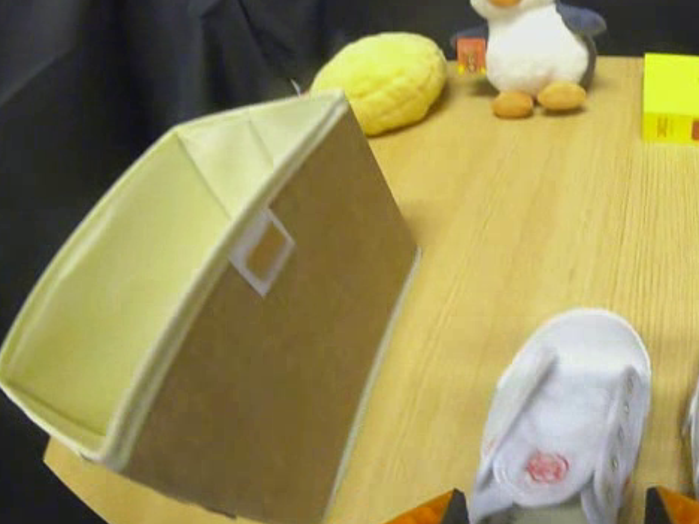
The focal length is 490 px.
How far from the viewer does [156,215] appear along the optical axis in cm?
39.8

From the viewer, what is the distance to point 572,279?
32.3cm

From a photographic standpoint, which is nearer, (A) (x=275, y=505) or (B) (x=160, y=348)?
(B) (x=160, y=348)

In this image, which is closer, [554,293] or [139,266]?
[554,293]

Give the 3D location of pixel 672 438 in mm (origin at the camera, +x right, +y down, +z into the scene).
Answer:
(174, 116, 214)

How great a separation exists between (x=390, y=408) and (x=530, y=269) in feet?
0.510

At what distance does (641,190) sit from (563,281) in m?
0.131

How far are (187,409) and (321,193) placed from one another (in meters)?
0.154

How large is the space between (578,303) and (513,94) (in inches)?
12.22

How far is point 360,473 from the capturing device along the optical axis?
290 mm

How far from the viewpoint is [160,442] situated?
0.186m

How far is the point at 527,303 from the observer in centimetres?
32.4

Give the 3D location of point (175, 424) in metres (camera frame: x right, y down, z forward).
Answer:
(-0.082, 0.075, 0.195)

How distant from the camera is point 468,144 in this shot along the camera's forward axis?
0.497m

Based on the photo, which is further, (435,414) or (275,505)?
(435,414)

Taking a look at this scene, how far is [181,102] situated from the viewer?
0.982m

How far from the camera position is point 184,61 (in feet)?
3.079
